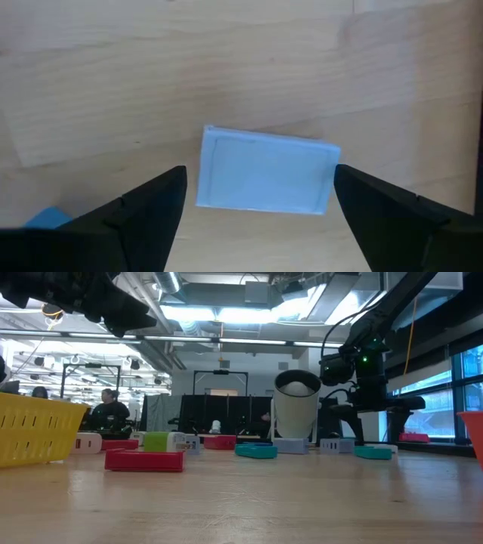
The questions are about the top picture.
Estimate depth: the pale blue block located at <266, 170>. Give it in millimeters. No need to be exact.
=> Estimated at 106 mm.
